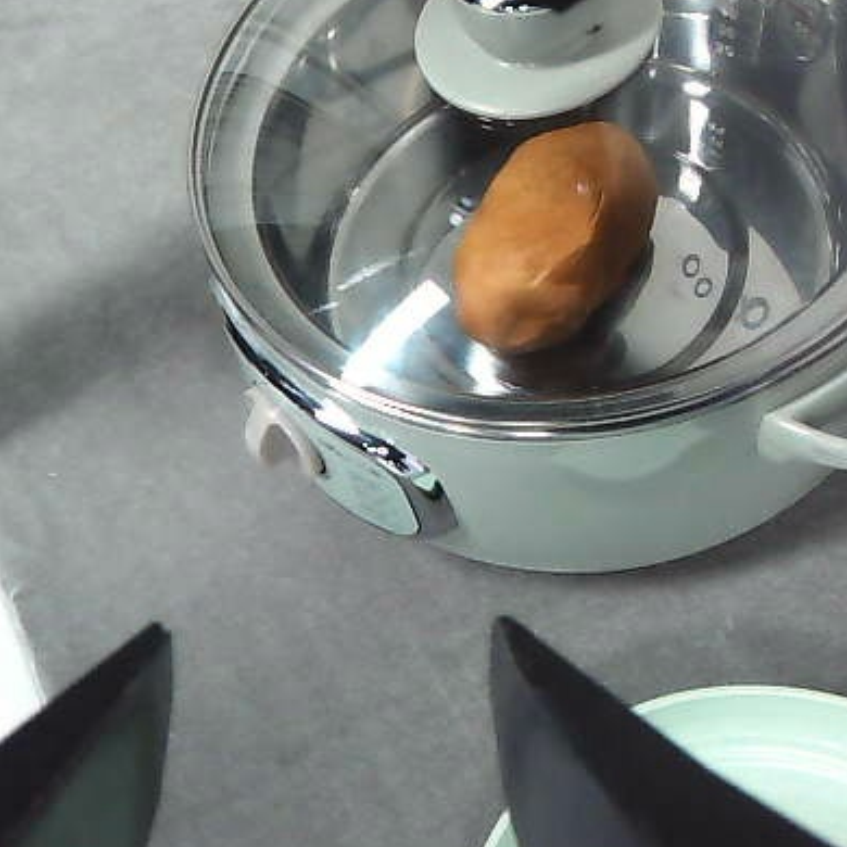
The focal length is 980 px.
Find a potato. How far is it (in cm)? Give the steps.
Pixel: (557, 235)
Edge pixels: (484, 342), (624, 132)
Span in pixels = sqrt((624 - 484)**2 + (342 - 132)**2) = 252 px
Real span ~ 8.9 cm
Distance = focal length * real span / span in pixels = 980 * 8.9 / 252 = 34.6 cm
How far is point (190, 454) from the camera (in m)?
0.451
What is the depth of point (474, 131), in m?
0.426
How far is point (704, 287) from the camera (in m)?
0.382
